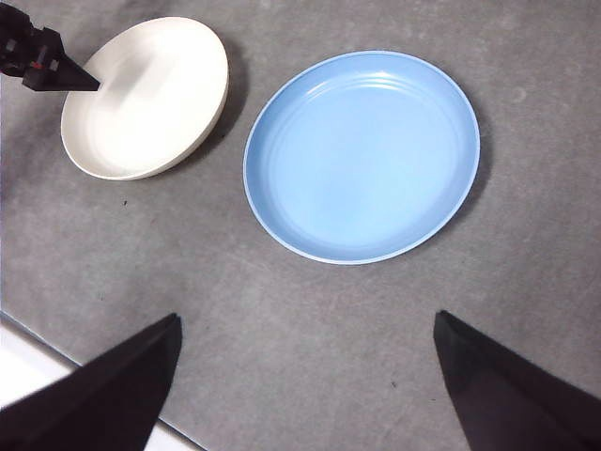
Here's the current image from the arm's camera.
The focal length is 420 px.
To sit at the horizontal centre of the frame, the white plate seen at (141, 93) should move right.
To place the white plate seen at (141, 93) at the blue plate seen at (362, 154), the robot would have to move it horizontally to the right in the image.
